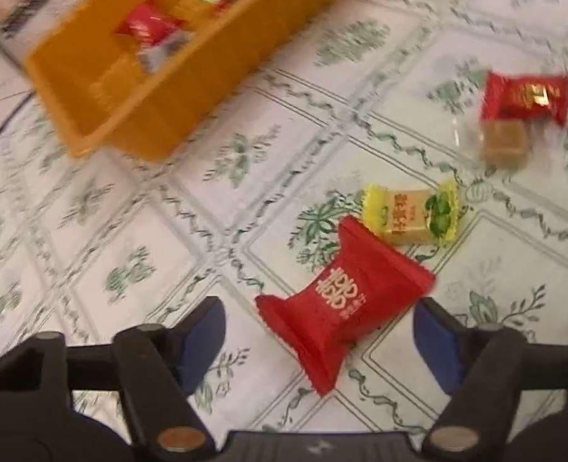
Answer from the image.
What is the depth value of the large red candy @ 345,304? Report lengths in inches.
Looks like 6.9 inches.

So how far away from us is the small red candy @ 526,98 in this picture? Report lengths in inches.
Approximately 7.4 inches.

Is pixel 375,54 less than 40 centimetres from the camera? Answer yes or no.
Yes.

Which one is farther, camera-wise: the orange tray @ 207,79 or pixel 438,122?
Looks like the orange tray @ 207,79.

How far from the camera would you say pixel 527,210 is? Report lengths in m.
Approximately 0.183 metres.

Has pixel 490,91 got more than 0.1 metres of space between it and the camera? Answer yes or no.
Yes.

